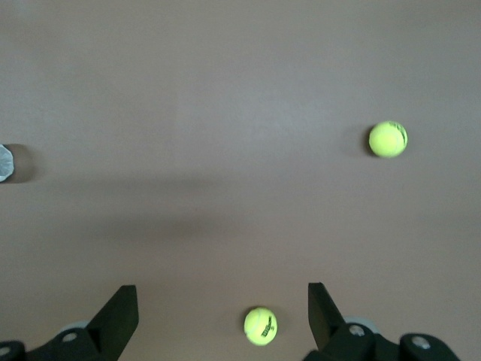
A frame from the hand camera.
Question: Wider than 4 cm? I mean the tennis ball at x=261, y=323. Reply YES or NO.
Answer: YES

